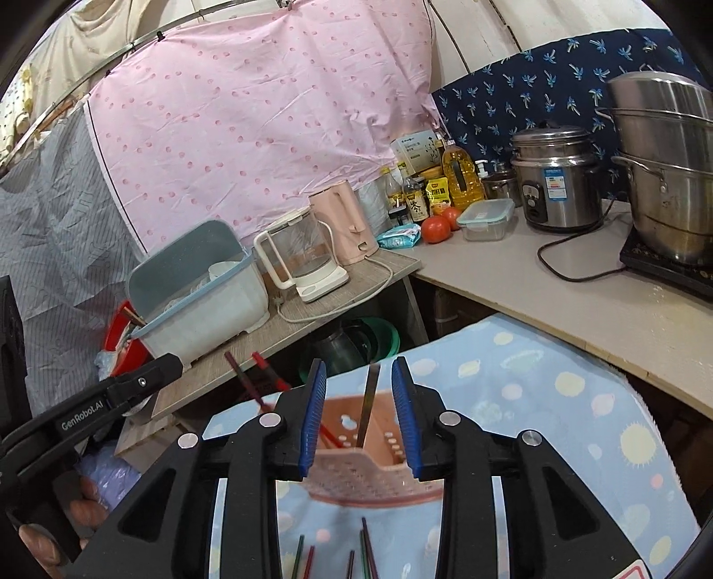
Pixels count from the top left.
Query: If the rice cooker is dragged toward the kettle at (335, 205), which side of the rice cooker leads, left or right?
Result: Left.
Query: Relative to the rice cooker, is the camera's pointing error a rightward one?
Result: No.
